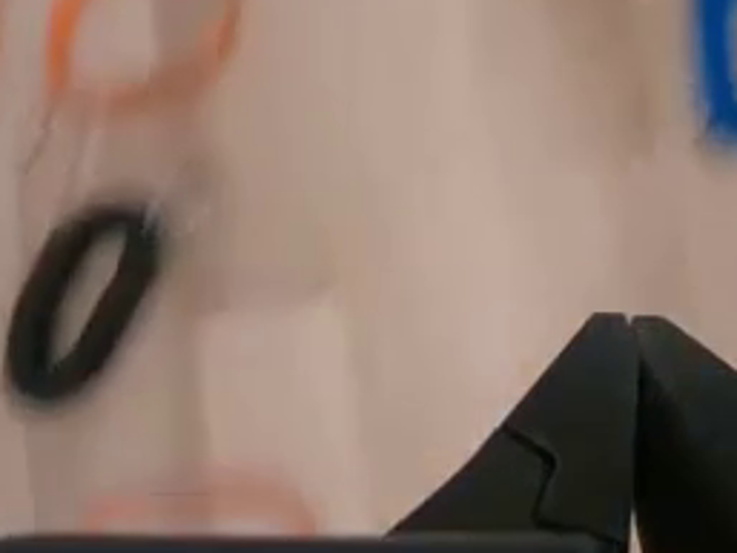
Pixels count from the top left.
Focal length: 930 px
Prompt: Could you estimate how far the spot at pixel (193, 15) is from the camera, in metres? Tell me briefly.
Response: The spot at pixel (193, 15) sits 0.287 m from the camera.

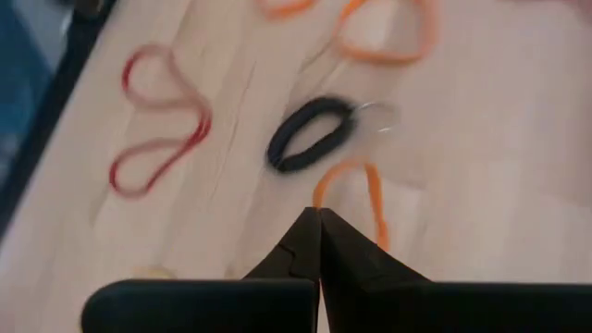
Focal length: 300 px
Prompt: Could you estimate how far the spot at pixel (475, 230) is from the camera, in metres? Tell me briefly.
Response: The spot at pixel (475, 230) sits 0.164 m from the camera.

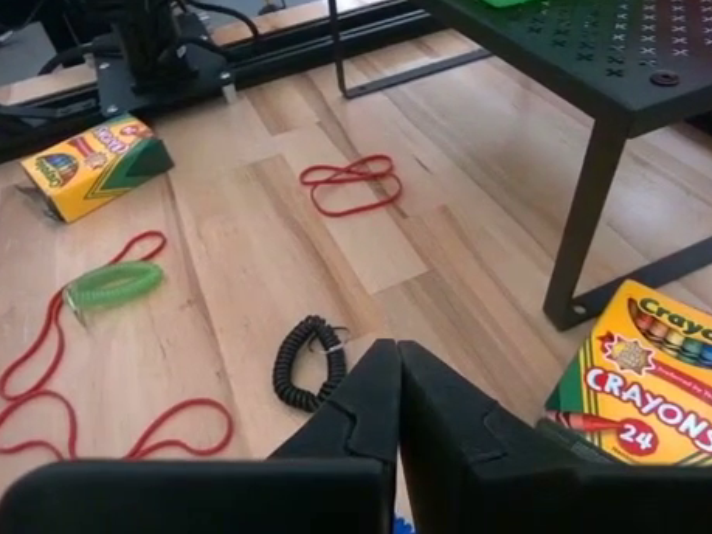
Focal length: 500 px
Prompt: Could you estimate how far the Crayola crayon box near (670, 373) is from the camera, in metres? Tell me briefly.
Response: The Crayola crayon box near (670, 373) sits 0.220 m from the camera.

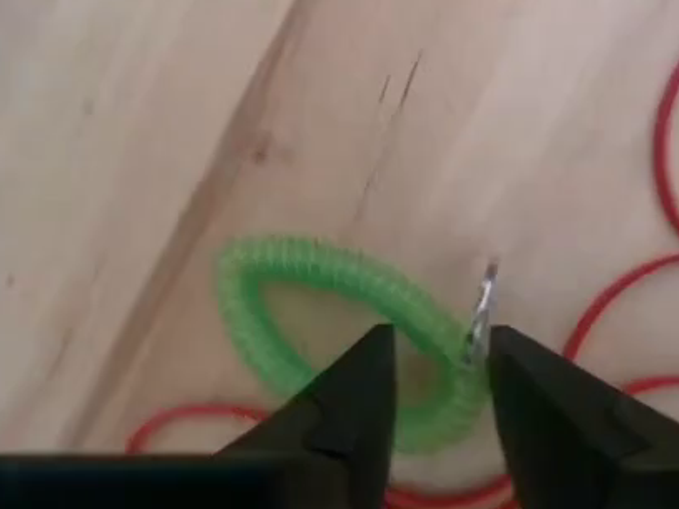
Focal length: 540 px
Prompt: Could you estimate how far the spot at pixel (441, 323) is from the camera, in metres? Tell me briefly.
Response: The spot at pixel (441, 323) sits 0.108 m from the camera.

